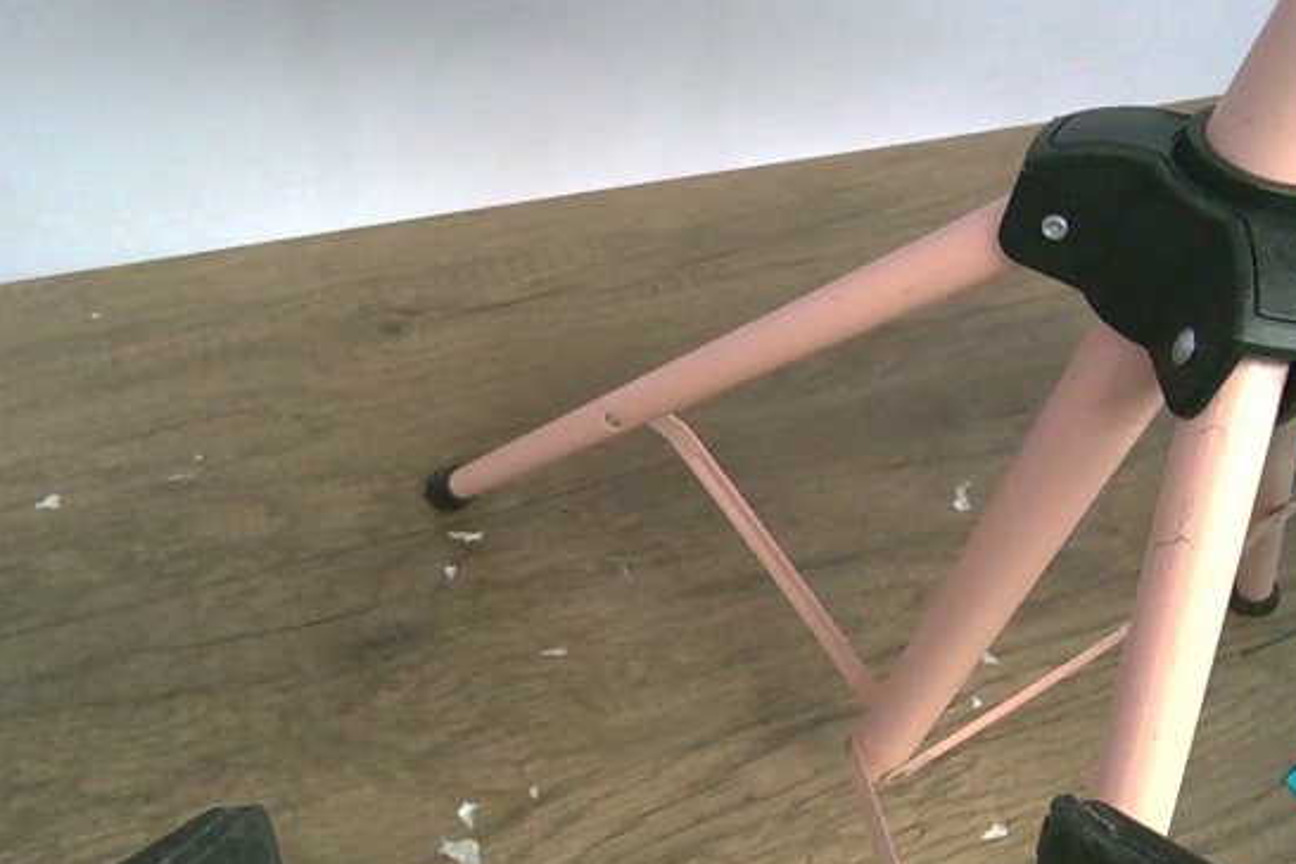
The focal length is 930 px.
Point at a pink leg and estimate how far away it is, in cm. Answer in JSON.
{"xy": [1104, 399], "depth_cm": 18.6}
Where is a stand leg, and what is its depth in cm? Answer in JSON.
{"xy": [1216, 466], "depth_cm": 14.3}
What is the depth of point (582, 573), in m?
0.406
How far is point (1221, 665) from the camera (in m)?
0.398
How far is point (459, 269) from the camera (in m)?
0.526
